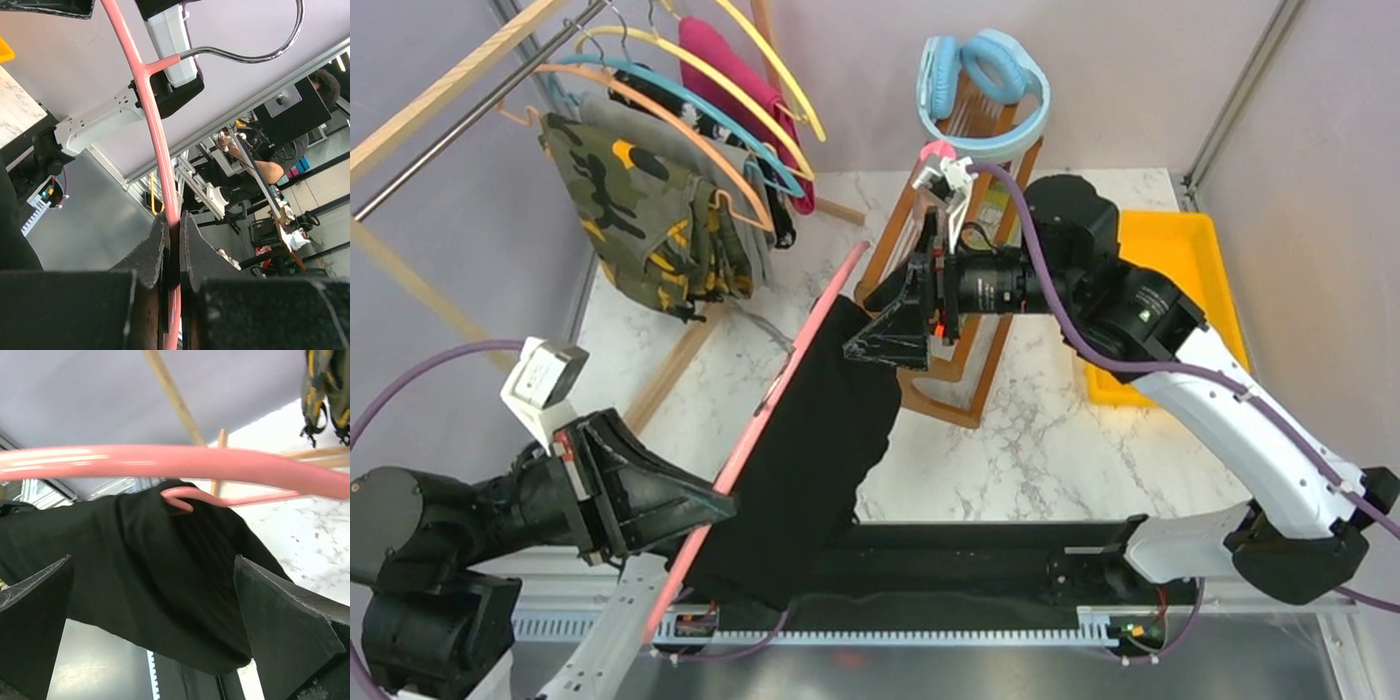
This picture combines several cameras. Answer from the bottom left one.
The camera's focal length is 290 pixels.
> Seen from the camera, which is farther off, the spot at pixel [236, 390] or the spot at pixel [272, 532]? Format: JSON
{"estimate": "spot at pixel [236, 390]"}
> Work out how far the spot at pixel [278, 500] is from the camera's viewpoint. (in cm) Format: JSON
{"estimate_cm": 60.9}
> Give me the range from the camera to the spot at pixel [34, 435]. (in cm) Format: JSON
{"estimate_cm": 70.4}
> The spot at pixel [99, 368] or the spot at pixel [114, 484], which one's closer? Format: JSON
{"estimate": "spot at pixel [99, 368]"}
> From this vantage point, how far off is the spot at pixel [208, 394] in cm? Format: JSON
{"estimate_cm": 71.1}
